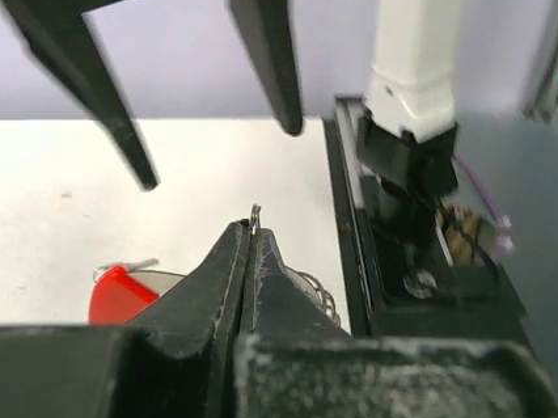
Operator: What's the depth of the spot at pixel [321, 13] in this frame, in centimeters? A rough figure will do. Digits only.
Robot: 71
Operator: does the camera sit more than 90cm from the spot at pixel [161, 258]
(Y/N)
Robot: N
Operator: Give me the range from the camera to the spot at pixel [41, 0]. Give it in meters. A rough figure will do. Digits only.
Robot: 0.13
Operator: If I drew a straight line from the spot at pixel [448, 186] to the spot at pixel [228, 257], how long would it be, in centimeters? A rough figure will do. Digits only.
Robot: 40
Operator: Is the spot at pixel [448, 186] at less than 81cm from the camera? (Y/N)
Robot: Y
